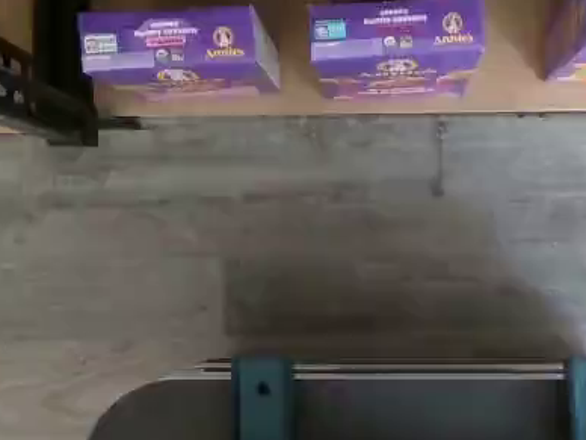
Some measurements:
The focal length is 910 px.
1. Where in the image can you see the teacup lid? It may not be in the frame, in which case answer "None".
None
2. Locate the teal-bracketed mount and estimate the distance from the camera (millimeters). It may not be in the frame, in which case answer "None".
column 265, row 433, 649 mm
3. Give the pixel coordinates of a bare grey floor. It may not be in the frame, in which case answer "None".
column 352, row 241
